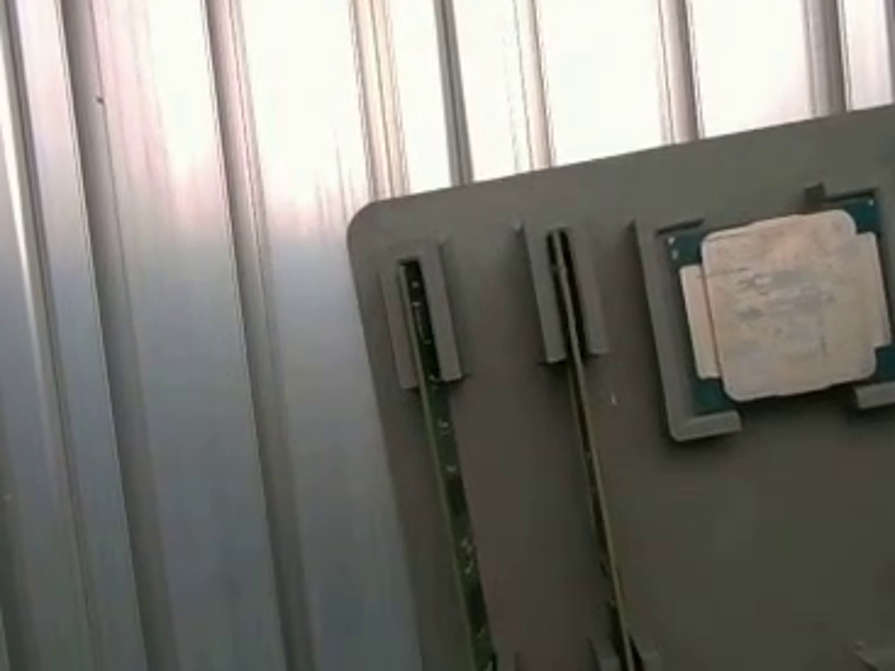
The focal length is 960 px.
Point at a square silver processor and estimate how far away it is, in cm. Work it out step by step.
Pixel: (786, 294)
Opposite edges: (687, 323), (885, 289)
Apparent size = sqrt((885 - 687)**2 + (323 - 289)**2) = 201 px
True size ~ 5.0 cm
Distance from the camera = focal length * true size / apparent size = 960 * 5.0 / 201 = 23.9 cm
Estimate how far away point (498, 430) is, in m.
0.256
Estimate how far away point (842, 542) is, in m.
0.254
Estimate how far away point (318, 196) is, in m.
0.262
